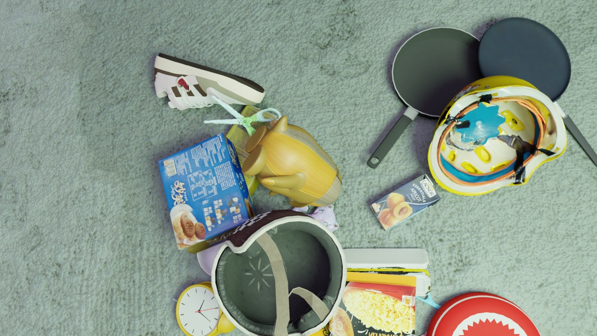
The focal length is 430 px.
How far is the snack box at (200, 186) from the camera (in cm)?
88.3
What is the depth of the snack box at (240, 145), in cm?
96.2
